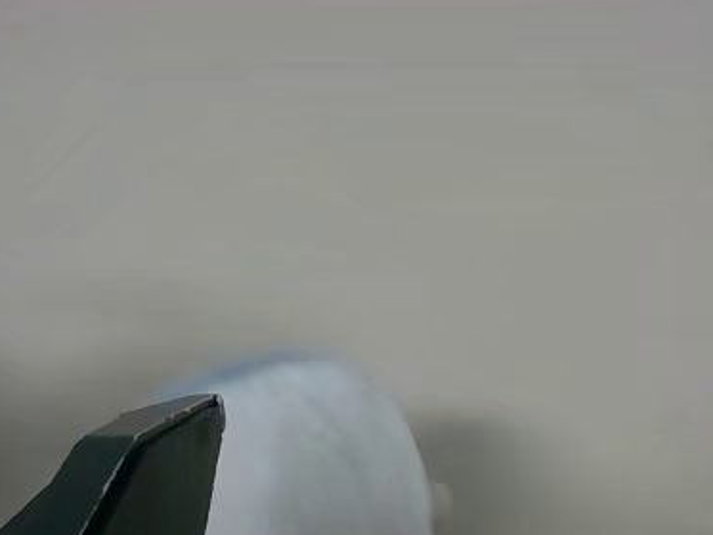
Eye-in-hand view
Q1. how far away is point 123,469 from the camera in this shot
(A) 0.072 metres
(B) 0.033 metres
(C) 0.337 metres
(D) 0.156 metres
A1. A

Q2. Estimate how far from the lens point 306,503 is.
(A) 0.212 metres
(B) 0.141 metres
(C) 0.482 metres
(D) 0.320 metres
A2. B

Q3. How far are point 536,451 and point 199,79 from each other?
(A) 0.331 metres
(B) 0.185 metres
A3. A

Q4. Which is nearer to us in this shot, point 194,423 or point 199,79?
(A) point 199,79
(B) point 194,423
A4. B

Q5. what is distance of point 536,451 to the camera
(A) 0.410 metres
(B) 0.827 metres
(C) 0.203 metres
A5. C

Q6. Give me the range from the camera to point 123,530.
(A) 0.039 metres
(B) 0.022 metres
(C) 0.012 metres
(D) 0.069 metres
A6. D

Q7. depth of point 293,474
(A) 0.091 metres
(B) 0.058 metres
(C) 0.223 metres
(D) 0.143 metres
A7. D

